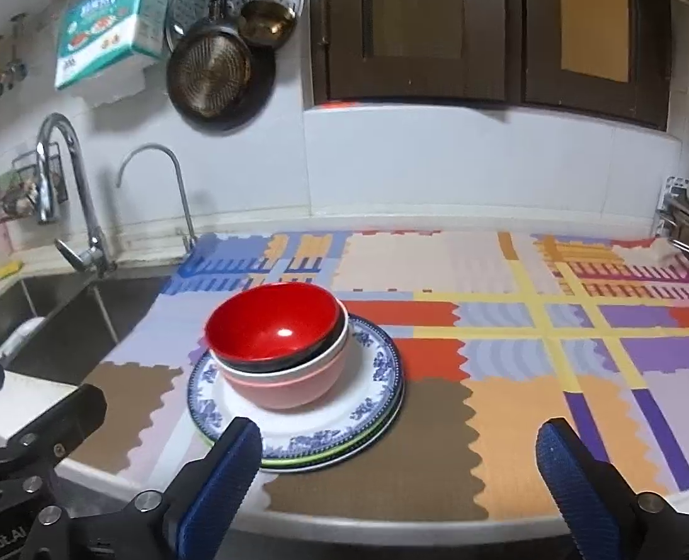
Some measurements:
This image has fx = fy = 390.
**Question:** Give me the depth of point (109, 165).
**Answer:** Close to 72.3 cm.

**Question:** In three-dimensional space, how far apart are point (111, 91) and point (625, 140)?
**Answer:** The distance is about 95.2 cm.

**Question:** the depth at point (686, 106)?
**Answer:** About 47.9 cm.

**Question:** Estimate the distance that separates point (109, 165) and point (455, 324).
**Answer:** Approximately 78.0 cm.

**Question:** Give me the depth of point (191, 311).
**Answer:** Somewhere near 52.7 cm.

**Question:** What's the length of the vector from point (191, 311) to point (448, 269)?
**Answer:** Estimated: 38.4 cm.

**Question:** Which is nearer to the camera, would you say: point (455, 324) or point (625, 140)?
**Answer:** Going with point (455, 324).

